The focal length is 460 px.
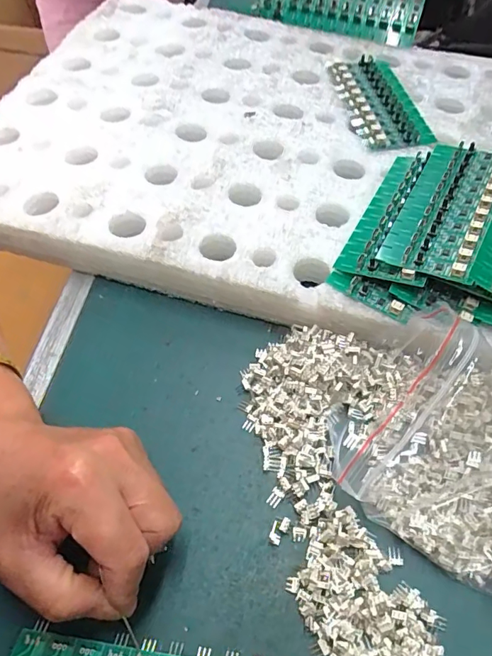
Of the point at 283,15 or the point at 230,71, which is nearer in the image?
the point at 230,71

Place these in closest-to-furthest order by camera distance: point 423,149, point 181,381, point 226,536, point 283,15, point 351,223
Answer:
point 226,536
point 181,381
point 351,223
point 423,149
point 283,15

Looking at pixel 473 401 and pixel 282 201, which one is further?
pixel 282 201

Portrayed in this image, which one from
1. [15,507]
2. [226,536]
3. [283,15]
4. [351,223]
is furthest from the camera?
[283,15]

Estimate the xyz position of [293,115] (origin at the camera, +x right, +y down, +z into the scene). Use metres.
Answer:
(0.045, -0.187, 0.444)

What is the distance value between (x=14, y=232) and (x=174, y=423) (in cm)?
18.9

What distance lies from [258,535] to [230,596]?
3.5 cm

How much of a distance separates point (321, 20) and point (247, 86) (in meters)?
0.145

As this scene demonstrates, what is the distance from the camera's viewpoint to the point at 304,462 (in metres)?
0.269

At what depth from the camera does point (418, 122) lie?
1.409ft

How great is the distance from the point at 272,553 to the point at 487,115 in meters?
0.431

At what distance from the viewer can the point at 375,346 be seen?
316 mm

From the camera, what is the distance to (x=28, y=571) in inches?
7.71

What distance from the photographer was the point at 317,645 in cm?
21.1

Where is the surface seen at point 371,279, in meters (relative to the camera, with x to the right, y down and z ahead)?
(0.085, -0.030, 0.310)

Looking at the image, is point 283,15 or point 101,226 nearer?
point 101,226

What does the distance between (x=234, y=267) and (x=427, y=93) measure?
0.287 meters

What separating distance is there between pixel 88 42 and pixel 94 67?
1.76 inches

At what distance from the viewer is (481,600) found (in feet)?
0.722

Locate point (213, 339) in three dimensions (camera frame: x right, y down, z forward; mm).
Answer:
(-22, 11, 334)

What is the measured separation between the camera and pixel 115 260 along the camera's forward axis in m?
0.347

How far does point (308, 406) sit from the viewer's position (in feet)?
0.940

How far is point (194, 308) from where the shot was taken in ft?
1.164
